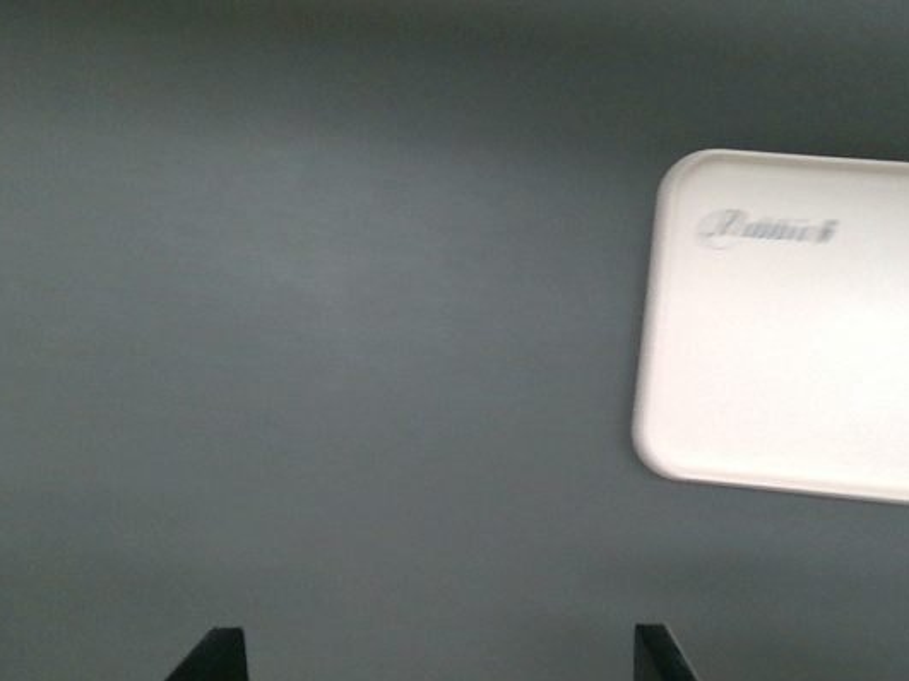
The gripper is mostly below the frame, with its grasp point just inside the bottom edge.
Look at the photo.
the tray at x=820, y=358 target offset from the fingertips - 9.2 inches right, 3.0 inches up, 11.2 inches forward.
